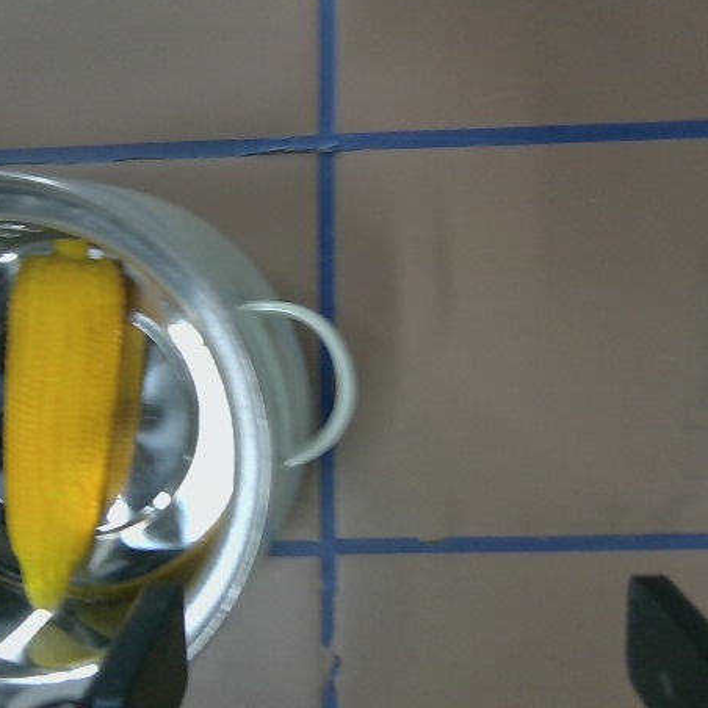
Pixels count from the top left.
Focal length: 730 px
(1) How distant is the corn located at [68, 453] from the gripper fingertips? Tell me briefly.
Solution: Right now, the corn located at [68, 453] is 9.3in from the gripper tips.
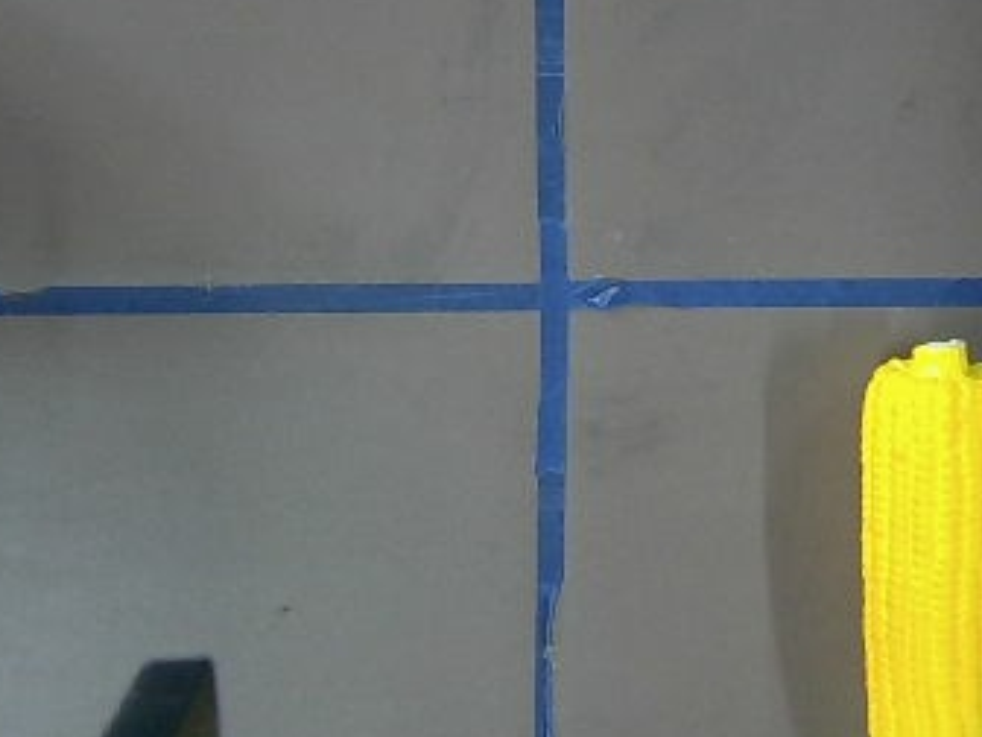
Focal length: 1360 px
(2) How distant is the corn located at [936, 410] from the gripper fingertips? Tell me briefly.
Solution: Right now, the corn located at [936, 410] is 11.8in from the gripper tips.
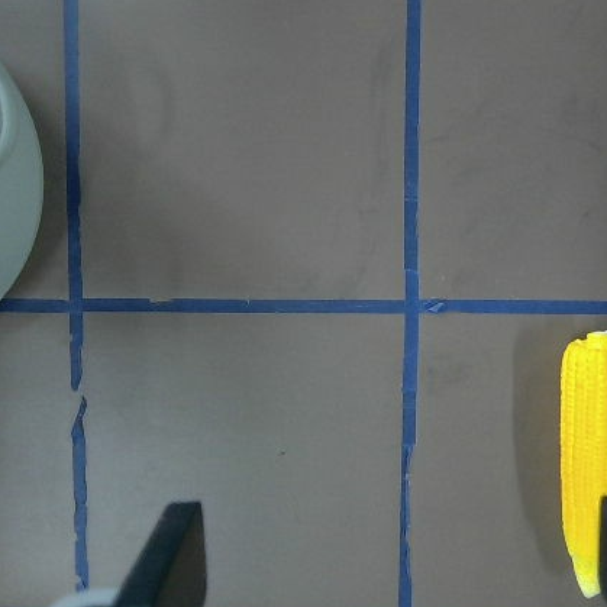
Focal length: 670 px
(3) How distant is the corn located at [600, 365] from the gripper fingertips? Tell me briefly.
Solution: Right now, the corn located at [600, 365] is 12.7in from the gripper tips.
